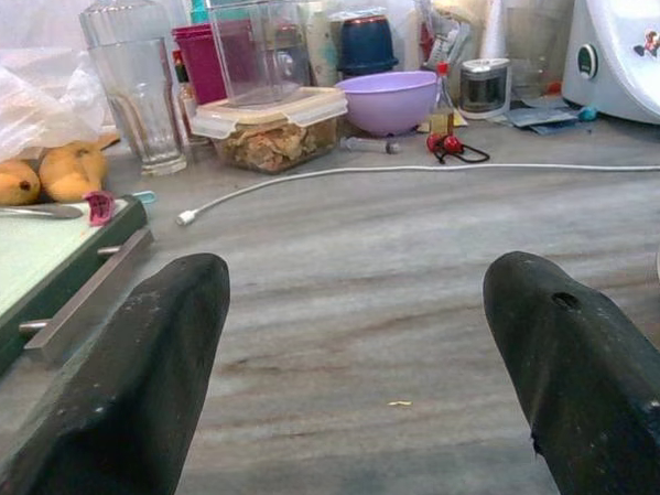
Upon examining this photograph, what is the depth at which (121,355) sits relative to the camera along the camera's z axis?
61 mm

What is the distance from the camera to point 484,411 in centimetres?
17.9

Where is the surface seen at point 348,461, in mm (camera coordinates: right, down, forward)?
(7, 80, 166)

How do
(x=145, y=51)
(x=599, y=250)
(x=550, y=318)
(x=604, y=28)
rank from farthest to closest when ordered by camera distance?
(x=145, y=51) → (x=604, y=28) → (x=599, y=250) → (x=550, y=318)

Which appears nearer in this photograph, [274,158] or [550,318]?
[550,318]

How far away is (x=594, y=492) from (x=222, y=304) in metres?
0.075

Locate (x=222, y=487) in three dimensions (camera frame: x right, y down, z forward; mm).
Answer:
(-40, 88, 163)

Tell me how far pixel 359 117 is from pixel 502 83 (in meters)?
0.195

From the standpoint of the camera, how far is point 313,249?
0.319 m

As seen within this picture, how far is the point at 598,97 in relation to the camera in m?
0.480

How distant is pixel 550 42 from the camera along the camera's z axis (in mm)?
623

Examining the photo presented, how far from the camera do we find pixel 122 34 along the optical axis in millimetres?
576

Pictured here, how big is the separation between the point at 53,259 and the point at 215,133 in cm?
20.7

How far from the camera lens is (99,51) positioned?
0.477 metres

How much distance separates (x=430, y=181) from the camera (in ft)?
1.339

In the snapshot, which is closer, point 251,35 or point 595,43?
point 595,43

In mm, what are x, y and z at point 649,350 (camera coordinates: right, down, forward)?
(46, 15, 63)

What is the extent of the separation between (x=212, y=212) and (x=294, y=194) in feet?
0.253

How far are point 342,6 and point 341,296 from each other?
524mm

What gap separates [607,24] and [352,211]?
0.315 metres

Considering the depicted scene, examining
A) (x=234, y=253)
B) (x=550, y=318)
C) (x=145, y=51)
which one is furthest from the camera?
(x=145, y=51)

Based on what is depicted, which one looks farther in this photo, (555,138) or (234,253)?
(555,138)

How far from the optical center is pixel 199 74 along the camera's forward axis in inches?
21.79
